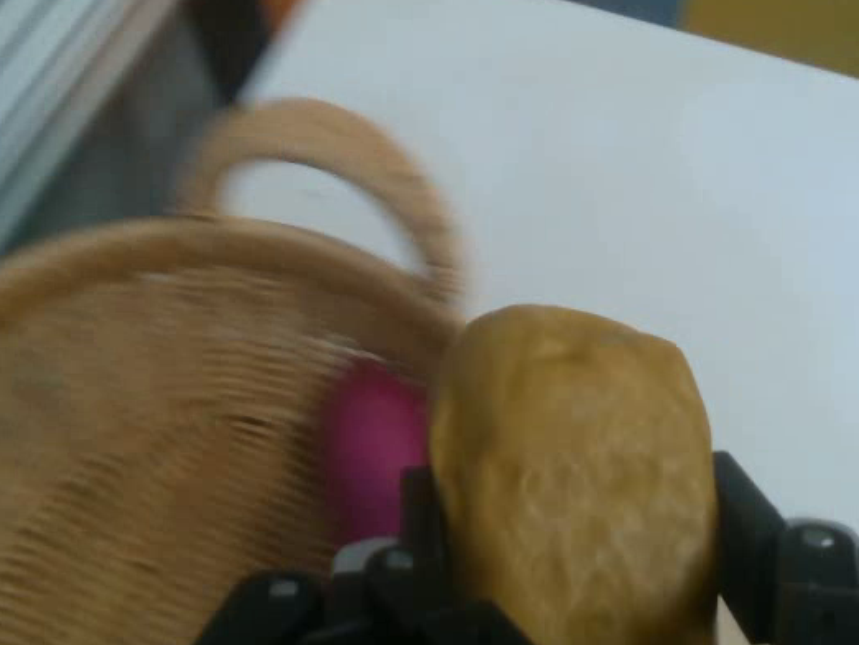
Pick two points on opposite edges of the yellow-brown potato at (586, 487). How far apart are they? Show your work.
Actual size: about 4.4 cm
Endpoints: (438, 487), (713, 487)
Size in pixels = 713 - 438 = 275 px
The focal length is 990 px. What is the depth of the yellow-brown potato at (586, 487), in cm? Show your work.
Distance = focal length * actual size / size in pixels = 990 * 4.4 / 275 = 15.8 cm
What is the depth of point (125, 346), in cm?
40.0
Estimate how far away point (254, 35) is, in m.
0.999
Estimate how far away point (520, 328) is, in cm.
17.6
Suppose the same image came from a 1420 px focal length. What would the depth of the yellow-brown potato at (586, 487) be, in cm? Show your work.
Distance = focal length * actual size / size in pixels = 1420 * 4.4 / 275 = 22.7 cm
